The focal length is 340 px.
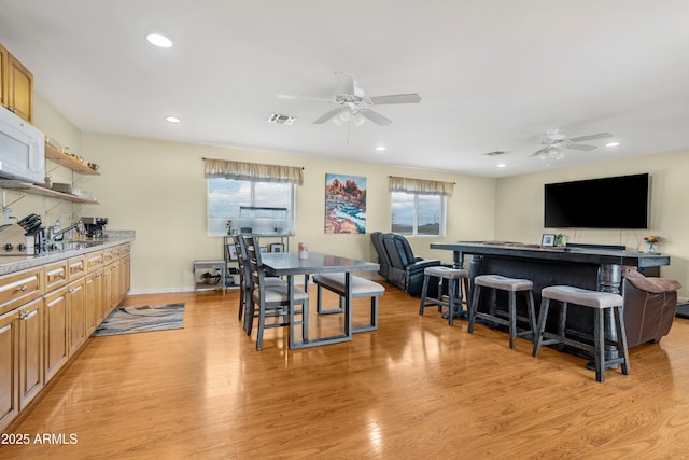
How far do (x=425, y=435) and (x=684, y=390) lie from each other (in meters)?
1.99

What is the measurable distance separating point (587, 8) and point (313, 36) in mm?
1717

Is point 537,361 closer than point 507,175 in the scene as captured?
Yes

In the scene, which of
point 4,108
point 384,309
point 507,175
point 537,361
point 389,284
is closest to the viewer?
point 4,108

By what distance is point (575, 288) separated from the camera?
296cm

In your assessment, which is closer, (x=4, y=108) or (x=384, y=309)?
(x=4, y=108)

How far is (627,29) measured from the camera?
2240mm

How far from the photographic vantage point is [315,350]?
3004mm

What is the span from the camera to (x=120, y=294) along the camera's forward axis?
13.7ft

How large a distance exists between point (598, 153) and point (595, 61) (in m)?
3.80

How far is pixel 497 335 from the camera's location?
3.51m

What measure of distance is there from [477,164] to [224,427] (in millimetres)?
6407

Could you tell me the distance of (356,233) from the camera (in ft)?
22.4

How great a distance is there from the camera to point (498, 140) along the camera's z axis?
4992 millimetres

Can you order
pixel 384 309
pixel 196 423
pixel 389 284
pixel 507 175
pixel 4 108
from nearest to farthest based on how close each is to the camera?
pixel 196 423
pixel 4 108
pixel 384 309
pixel 389 284
pixel 507 175

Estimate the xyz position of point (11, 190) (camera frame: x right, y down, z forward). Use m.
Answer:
(-3.01, -0.36, 3.06)

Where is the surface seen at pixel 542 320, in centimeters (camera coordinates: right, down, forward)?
(167, 76, 287)

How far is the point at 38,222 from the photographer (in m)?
2.81

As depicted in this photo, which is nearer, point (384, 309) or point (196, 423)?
point (196, 423)

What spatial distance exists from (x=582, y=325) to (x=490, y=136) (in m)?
2.81

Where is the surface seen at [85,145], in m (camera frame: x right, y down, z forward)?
(-3.78, -1.23, 4.95)

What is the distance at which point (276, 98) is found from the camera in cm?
354

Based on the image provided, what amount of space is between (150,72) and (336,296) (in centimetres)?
365
